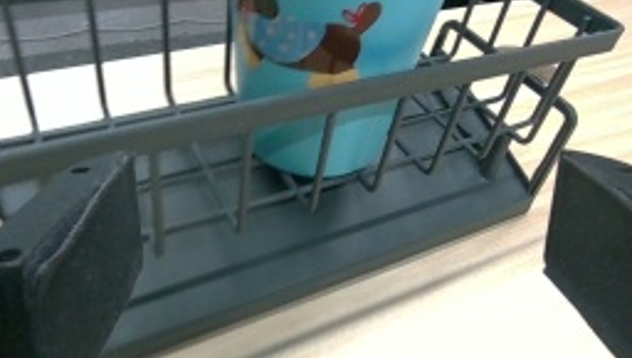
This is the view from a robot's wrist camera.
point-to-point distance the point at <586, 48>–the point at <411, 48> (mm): 77
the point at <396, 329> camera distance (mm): 215
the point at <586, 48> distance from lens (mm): 199
